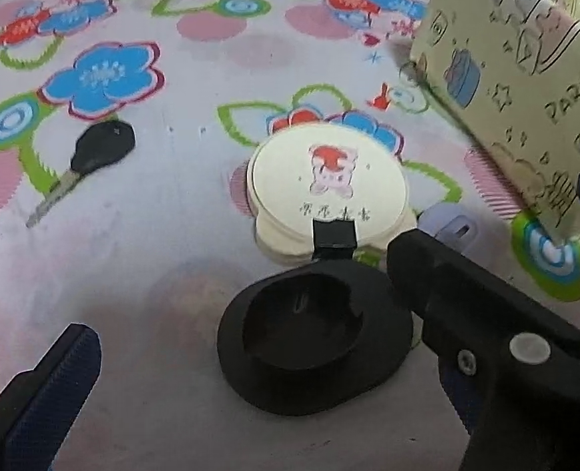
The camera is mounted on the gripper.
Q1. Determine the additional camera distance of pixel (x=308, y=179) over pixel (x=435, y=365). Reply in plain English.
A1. Around 3.6 centimetres deeper.

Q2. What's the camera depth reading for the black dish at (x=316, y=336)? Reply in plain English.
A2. It's 13.8 centimetres away.

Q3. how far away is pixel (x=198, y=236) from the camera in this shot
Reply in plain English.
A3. 16.7 centimetres.

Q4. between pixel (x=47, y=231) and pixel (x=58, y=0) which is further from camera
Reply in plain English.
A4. I'd go with pixel (x=58, y=0).

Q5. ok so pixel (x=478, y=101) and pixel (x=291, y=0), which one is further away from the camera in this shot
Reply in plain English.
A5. Looks like pixel (x=291, y=0).

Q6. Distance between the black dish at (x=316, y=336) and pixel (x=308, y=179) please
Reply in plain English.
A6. The distance is about 7.2 centimetres.

